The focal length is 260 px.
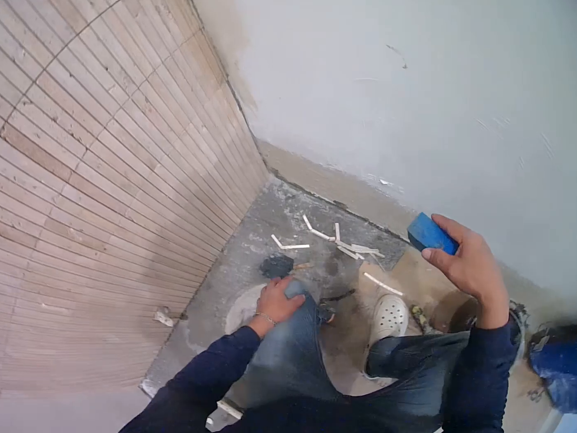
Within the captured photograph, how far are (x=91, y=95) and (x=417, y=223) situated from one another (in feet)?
1.770

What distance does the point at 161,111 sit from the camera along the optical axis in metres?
0.405

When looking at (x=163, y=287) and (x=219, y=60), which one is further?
(x=163, y=287)

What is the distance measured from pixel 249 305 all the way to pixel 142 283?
1.123ft

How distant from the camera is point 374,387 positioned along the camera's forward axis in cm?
67.3

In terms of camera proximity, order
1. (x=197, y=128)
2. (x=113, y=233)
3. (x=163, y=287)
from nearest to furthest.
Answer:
(x=113, y=233), (x=197, y=128), (x=163, y=287)

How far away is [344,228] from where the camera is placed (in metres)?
0.859

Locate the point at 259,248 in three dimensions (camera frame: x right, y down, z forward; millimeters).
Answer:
(-99, 111, 871)

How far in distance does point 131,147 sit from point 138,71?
142 mm

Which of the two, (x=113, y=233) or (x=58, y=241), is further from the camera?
(x=113, y=233)

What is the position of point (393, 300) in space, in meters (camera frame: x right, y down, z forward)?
(0.337, 0.260, 0.724)

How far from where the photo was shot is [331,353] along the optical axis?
72.0 cm

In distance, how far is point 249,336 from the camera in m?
0.455

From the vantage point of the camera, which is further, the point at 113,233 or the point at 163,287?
the point at 163,287

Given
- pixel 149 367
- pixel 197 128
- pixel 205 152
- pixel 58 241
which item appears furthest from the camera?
pixel 149 367

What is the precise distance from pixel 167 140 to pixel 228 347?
423 millimetres

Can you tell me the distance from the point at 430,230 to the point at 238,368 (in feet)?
1.357

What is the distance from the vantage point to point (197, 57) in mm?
408

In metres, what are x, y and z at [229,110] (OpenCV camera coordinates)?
(-0.140, -0.261, 0.576)

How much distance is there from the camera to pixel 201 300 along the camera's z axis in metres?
0.830

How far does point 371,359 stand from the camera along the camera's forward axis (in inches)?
25.21

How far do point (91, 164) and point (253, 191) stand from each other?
60.4 centimetres

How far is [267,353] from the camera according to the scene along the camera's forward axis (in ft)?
1.675
